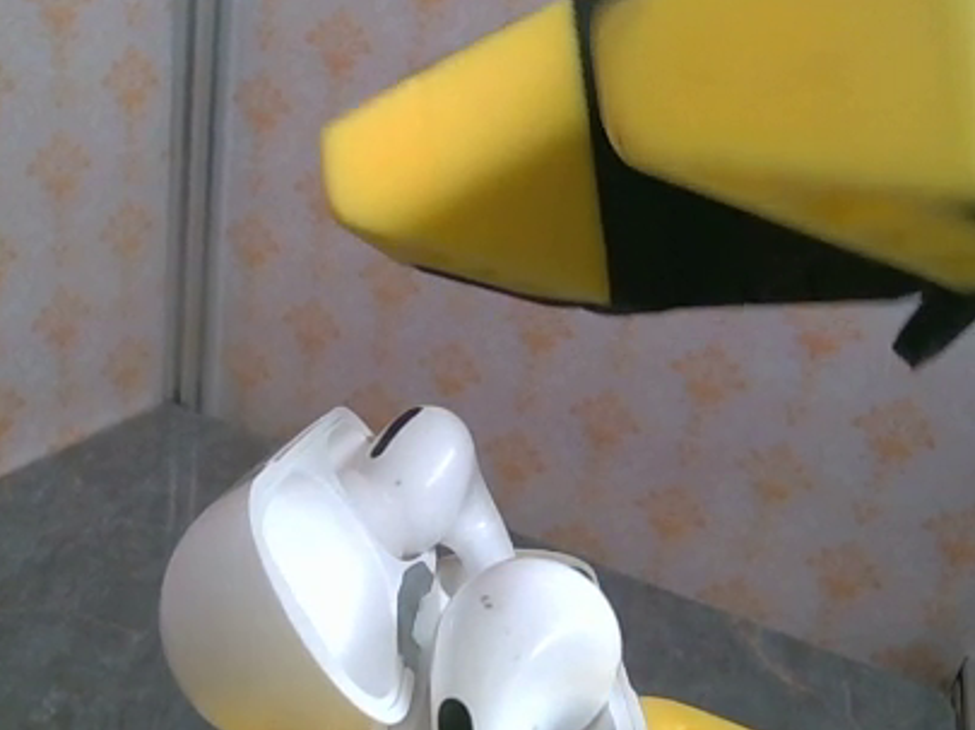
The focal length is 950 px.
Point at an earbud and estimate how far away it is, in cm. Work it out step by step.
Position in the image: (526, 651)
Endpoints: (432, 666), (619, 666)
Span in the image = 619 − 432 = 187 px
Actual span ≈ 1.5 cm
Distance = focal length × actual span ÷ span in the image = 950 × 1.5 ÷ 187 = 7.6 cm
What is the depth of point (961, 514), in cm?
68.8
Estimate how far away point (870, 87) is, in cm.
8.5
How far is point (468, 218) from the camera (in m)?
0.159
